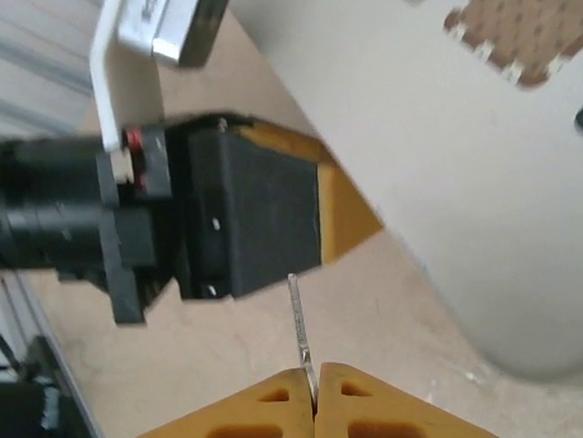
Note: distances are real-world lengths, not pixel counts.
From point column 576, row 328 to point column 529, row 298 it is 11 mm.
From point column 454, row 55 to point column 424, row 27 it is 17 mm.
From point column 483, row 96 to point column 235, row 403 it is 99 mm.
